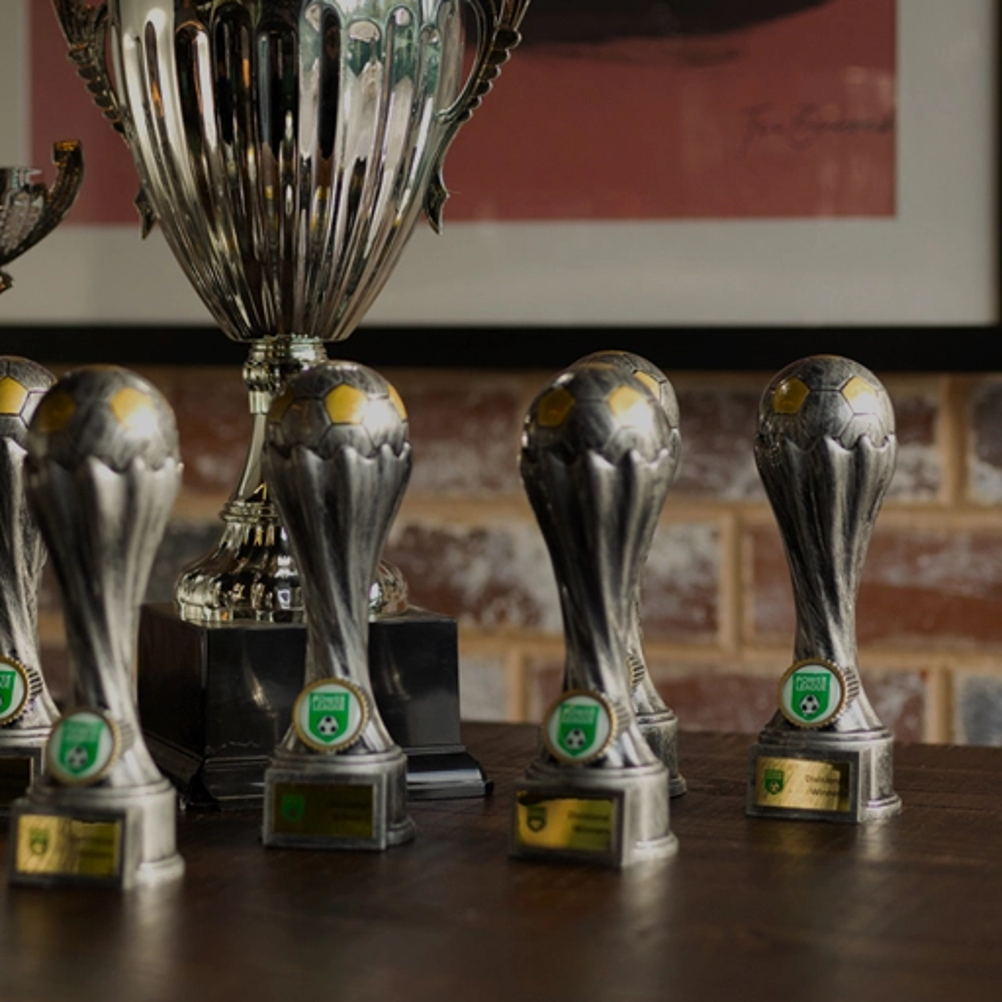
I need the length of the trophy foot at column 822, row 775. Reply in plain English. I'd guess 6 centimetres.
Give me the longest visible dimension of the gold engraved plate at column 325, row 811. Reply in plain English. It comes to about 4 centimetres.
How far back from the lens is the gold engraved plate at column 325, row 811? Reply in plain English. That's 137 centimetres.
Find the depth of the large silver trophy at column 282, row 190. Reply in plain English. It's 150 centimetres away.
